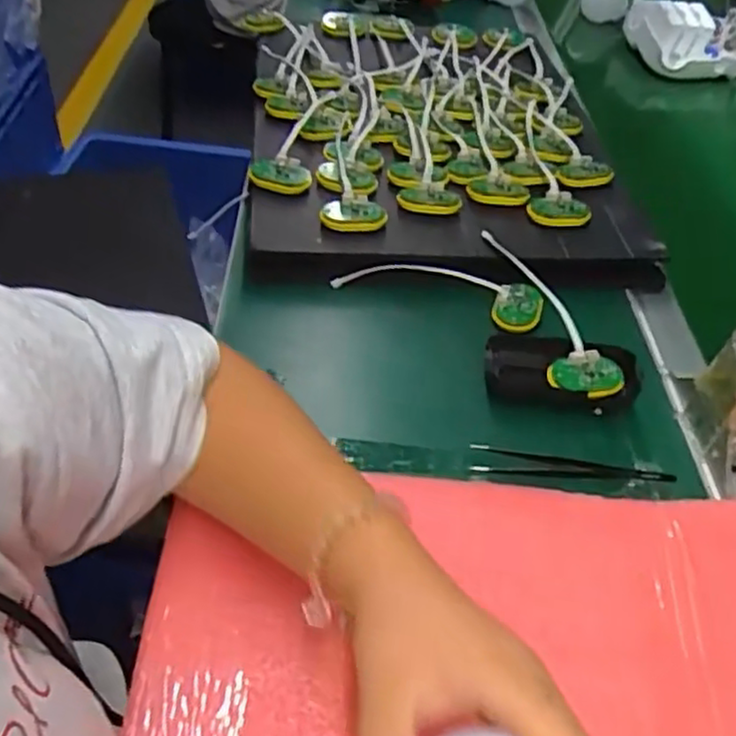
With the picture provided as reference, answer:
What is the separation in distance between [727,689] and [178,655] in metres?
0.28

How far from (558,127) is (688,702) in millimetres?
549

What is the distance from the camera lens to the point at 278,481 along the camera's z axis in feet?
1.14

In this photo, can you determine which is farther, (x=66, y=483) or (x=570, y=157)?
(x=570, y=157)

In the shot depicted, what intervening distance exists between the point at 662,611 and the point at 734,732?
0.07m

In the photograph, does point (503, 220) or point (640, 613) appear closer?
point (640, 613)

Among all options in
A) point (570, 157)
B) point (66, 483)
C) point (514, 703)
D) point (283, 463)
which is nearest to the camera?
point (514, 703)

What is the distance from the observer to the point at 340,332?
60.0cm

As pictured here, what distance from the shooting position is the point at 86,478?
30.4 centimetres

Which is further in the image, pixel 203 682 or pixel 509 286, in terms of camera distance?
pixel 509 286

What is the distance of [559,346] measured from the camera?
0.52 m

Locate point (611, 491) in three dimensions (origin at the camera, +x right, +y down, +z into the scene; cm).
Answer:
(16.0, 8.1, 45.7)

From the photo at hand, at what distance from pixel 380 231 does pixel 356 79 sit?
0.25m

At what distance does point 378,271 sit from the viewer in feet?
1.88

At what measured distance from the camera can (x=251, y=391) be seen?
363 mm

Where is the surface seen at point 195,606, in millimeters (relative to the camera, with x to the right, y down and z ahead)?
(-93, 128, 374)

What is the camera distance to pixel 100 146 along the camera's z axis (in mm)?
1009

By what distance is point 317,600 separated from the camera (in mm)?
322

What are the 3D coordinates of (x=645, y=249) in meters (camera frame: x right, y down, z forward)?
(0.242, -0.104, 0.608)

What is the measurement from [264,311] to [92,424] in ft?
1.01

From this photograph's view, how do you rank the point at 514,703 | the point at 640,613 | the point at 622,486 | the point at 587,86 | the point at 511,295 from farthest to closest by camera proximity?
the point at 587,86 > the point at 511,295 > the point at 622,486 > the point at 640,613 > the point at 514,703

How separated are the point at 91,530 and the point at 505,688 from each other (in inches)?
7.94

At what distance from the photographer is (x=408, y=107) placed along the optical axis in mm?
729
